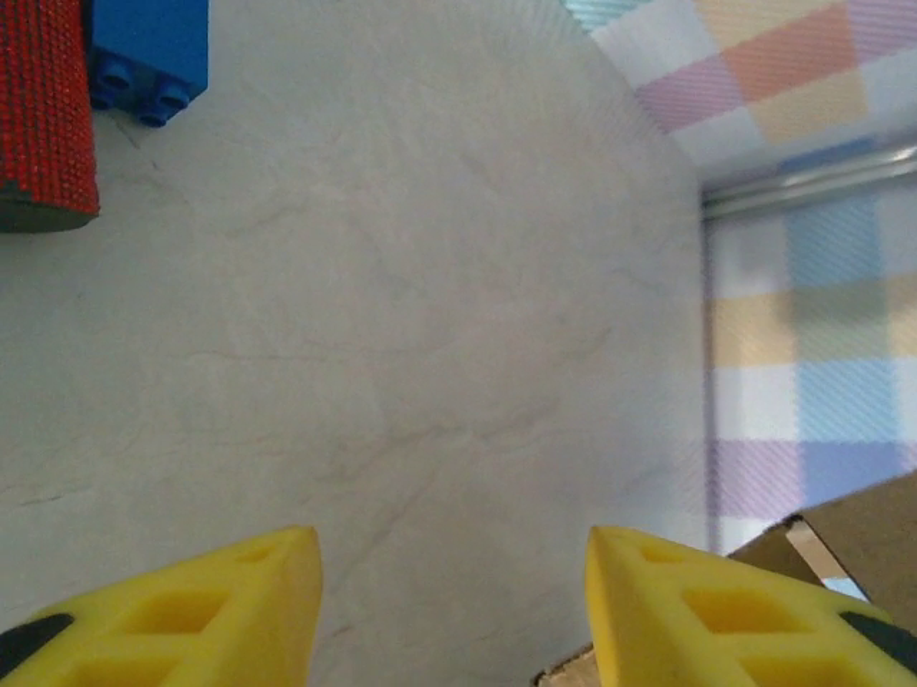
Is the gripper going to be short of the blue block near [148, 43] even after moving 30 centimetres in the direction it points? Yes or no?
No.
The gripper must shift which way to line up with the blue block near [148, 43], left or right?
Confirmed: left.
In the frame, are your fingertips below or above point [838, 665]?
In the frame, the fingertips are above point [838, 665].
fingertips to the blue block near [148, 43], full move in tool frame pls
It's 8.7 centimetres to the left, 8.0 centimetres up and 11.2 centimetres forward in the gripper's frame.
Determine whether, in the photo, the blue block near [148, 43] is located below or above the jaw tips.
In the photo, the blue block near [148, 43] is above the jaw tips.
